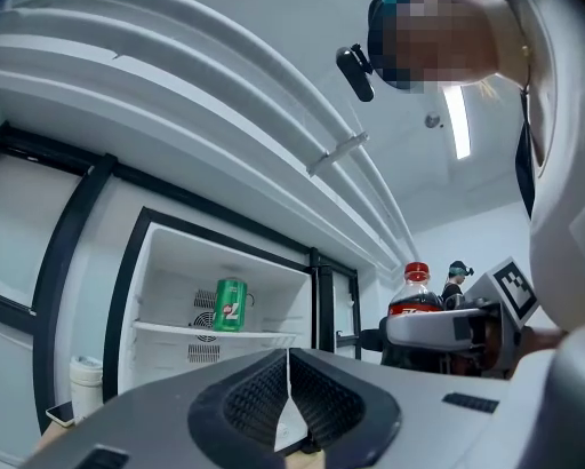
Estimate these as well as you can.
Operator: Of the spot at pixel <285, 119> and the spot at pixel <385, 305>, is the latter farther from the camera? True or false?
Robot: true
Operator: Which is the more distant of the spot at pixel <376, 292> and the spot at pixel <211, 146>?
Robot: spot at pixel <376, 292>
Operator: Say the depth of the spot at pixel <338, 339>. Use millimeters. A rough figure will do. Number only.
Robot: 1510
Operator: Could you estimate how far the spot at pixel <353, 157> is from the camera, in millimeters? A rough figure will do. Number only.
Robot: 1013
Operator: Find the distance between the spot at pixel <231, 368> and the camera. Use millimeters. A rough figure will do. Number only.
Robot: 69
Operator: how far the spot at pixel <376, 292> from the spot at pixel <231, 368>
Use millimeters. A rough figure will do. Number only.
Robot: 2183
